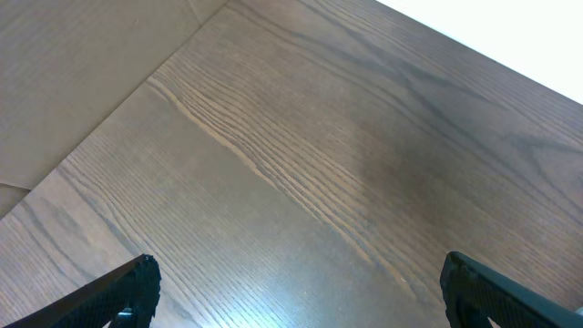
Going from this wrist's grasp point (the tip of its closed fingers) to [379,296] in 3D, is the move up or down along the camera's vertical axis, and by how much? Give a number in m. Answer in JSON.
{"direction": "down", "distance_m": 0.125}

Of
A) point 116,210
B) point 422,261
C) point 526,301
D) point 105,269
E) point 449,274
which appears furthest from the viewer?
point 116,210

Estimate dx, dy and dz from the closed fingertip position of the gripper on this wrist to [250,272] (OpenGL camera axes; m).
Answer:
(-0.054, -0.105, -0.282)

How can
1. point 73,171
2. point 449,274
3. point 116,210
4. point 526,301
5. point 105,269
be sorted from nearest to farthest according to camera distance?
point 526,301
point 449,274
point 105,269
point 116,210
point 73,171

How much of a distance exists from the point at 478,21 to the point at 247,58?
1.136ft

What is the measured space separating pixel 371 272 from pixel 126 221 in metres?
0.34

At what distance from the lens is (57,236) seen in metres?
0.42

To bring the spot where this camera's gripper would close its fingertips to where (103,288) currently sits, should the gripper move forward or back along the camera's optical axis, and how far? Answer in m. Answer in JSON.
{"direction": "back", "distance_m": 0.022}

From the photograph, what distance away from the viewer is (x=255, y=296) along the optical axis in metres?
0.37

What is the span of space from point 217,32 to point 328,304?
0.46m

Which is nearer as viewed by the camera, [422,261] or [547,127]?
[422,261]

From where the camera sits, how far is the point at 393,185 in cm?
39.5

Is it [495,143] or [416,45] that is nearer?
[495,143]

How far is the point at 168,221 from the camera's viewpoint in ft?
1.34

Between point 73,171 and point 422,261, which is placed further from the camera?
point 73,171

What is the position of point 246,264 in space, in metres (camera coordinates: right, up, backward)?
(-0.061, -0.129, -0.380)

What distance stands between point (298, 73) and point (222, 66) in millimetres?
127

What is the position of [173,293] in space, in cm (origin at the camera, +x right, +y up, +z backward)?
(-15.4, -16.6, -37.8)

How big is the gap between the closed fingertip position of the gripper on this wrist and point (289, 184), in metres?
0.32

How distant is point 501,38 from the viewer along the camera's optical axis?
1.364 ft

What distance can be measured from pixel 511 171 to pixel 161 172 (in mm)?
484

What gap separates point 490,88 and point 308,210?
0.32 m

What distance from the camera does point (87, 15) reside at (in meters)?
0.38

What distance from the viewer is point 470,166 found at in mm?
393

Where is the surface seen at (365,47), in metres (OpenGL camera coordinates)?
(0.115, 0.186, -0.470)

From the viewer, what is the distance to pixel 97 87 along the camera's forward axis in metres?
0.44

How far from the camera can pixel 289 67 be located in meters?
0.47
